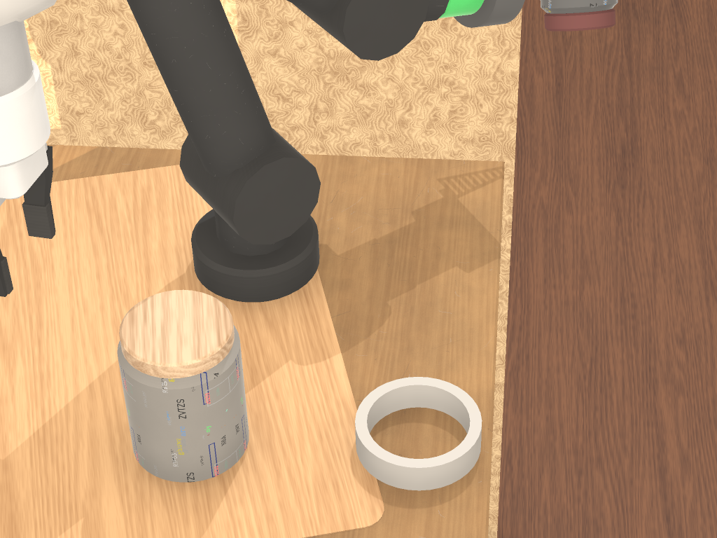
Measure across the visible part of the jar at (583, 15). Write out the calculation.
Actual size: about 6.0 cm
Edges: (544, 15), (615, 15)
Apparent size = 615 - 544 = 71 px
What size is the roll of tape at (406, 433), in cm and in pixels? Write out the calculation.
Actual size: about 9.2 cm
Edges: (356, 433), (481, 433)
Apparent size = 481 - 356 = 125 px
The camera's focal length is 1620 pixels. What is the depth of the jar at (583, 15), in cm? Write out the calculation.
Depth = focal length * actual size / apparent size = 1620 * 6.0 / 71 = 136.9 cm
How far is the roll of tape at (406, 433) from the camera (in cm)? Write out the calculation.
Depth = focal length * actual size / apparent size = 1620 * 9.2 / 125 = 119.2 cm
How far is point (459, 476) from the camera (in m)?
1.176
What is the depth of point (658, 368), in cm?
223.7
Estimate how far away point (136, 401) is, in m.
1.136
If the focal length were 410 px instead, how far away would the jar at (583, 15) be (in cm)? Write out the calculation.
Depth = focal length * actual size / apparent size = 410 * 6.0 / 71 = 34.6 cm
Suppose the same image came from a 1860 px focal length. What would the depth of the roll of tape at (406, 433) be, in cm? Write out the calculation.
Depth = focal length * actual size / apparent size = 1860 * 9.2 / 125 = 136.9 cm
